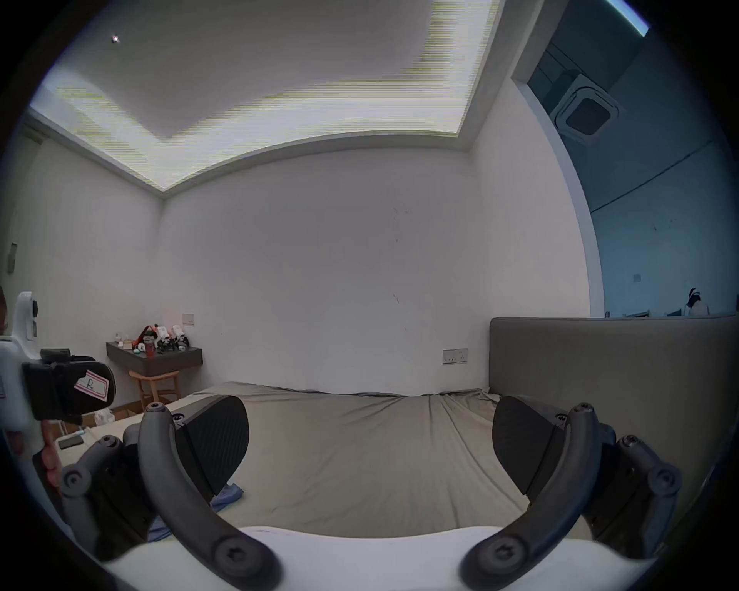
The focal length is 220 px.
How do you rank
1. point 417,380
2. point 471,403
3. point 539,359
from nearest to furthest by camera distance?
point 539,359
point 471,403
point 417,380

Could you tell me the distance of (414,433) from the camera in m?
0.85

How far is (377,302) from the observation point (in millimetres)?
1413

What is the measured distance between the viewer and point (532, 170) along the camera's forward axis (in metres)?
0.77

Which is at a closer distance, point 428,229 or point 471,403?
point 471,403

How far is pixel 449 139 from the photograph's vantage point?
4.484 ft

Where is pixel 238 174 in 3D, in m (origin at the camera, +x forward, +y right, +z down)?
(1.585, -1.206, -1.118)

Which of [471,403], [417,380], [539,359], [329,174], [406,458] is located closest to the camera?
[406,458]

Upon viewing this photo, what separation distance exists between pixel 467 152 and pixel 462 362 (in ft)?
5.43

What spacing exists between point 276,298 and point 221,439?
1524 millimetres

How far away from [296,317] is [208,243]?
3.591 feet

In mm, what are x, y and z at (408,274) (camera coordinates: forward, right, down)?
(1413, 260, -144)

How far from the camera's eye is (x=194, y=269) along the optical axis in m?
1.54

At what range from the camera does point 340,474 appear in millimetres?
578

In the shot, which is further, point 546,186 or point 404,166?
point 404,166

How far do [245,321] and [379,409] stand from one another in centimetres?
113.1

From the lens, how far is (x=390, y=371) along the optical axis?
1.37m

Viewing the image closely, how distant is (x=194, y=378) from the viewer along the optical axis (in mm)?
1463

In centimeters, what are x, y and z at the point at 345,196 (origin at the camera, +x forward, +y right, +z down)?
(148.9, -17.4, -72.5)

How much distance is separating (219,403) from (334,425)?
41.83 inches

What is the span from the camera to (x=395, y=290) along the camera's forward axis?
1.41 metres

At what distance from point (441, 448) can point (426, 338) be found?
749 mm
